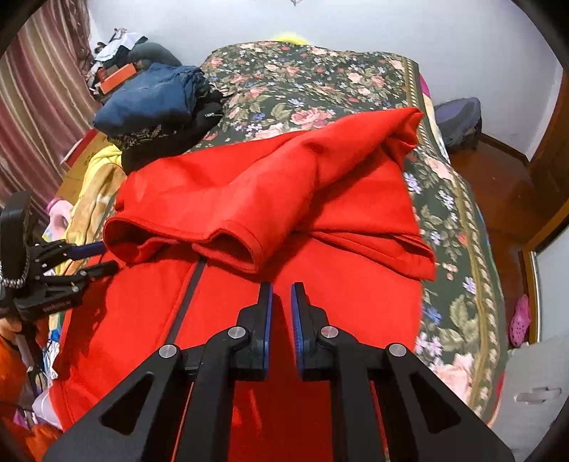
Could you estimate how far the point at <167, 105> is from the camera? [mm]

319

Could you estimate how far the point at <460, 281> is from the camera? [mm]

157

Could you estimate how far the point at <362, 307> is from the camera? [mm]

127

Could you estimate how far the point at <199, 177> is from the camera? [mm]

239

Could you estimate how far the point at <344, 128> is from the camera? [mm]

165

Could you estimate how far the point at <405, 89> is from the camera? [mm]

477

